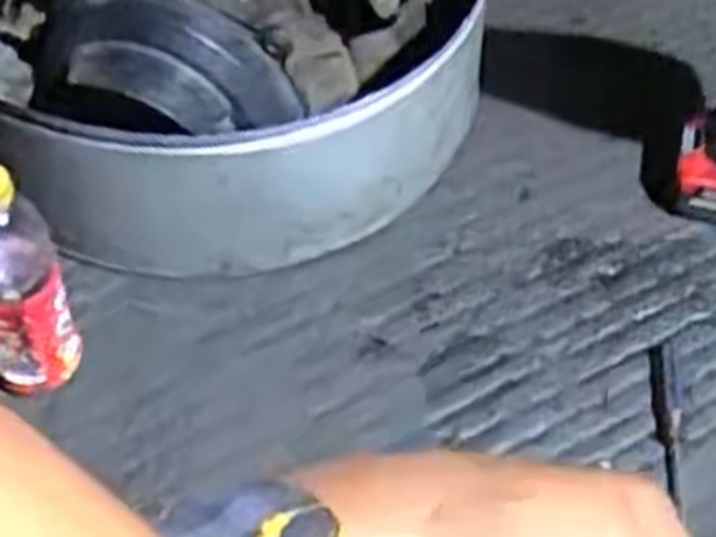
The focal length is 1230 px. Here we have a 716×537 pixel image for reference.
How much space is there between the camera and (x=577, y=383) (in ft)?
2.819

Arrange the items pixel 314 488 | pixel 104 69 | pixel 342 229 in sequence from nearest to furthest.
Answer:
pixel 314 488 < pixel 104 69 < pixel 342 229

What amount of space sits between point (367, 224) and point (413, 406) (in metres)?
0.149

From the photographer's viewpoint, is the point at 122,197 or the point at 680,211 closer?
the point at 122,197

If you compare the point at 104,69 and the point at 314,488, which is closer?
the point at 314,488

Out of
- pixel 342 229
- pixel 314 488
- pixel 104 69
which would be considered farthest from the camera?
pixel 342 229

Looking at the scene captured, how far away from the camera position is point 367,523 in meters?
0.554

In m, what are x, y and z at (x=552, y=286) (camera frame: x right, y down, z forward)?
(0.143, 0.014, 0.903)

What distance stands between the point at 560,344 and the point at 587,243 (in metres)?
0.093

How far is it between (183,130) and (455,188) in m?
0.252

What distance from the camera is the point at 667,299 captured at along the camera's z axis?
902 mm

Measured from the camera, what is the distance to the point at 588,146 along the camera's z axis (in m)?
0.981

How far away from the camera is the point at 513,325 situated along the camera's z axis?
2.887ft

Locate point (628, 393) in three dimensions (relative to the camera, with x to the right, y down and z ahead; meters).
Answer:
(0.189, 0.088, 0.858)

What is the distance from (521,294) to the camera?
89.6 centimetres

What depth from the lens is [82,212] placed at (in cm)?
86.2

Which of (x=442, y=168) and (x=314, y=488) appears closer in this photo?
(x=314, y=488)

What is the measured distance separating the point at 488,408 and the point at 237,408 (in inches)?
6.64

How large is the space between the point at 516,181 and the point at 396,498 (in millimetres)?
432

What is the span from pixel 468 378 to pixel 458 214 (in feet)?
0.470

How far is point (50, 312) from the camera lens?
2.653ft

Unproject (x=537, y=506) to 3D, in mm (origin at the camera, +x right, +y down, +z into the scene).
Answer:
(84, 110, 575)

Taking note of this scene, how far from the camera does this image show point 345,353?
0.873 metres
